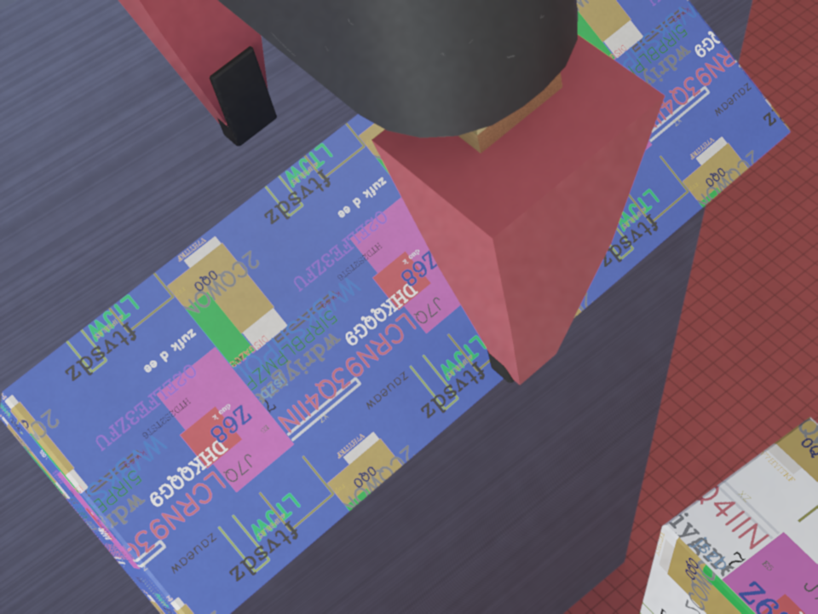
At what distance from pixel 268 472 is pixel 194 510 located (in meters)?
0.018

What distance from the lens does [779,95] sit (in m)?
2.006

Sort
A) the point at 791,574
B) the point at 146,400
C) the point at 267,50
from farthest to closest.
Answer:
1. the point at 267,50
2. the point at 791,574
3. the point at 146,400

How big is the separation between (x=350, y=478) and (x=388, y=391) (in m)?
0.022

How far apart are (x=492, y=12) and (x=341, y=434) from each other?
5.57 inches

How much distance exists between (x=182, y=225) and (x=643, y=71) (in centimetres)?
41.3

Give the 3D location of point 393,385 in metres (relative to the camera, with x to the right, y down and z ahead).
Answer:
(-0.004, 0.018, 0.394)

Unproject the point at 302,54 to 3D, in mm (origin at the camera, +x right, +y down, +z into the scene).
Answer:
(-18, -44, 302)

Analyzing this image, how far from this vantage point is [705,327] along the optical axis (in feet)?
5.925

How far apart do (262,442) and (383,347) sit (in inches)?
1.39

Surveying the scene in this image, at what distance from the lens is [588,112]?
304mm

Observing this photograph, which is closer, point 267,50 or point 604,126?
point 604,126

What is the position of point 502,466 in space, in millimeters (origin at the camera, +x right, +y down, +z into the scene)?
(68, 117, 1267)

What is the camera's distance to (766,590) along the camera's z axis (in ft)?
1.454

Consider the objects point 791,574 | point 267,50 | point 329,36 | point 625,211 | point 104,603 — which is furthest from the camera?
point 104,603

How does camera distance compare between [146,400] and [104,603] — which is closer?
[146,400]

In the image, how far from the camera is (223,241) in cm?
38.9

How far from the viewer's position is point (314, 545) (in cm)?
112.4

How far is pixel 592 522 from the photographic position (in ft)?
4.908

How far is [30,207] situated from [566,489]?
2.495 ft

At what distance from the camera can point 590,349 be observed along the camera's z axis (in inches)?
48.91

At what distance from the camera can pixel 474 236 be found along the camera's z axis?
0.991 feet

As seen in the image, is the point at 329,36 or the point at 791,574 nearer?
the point at 329,36
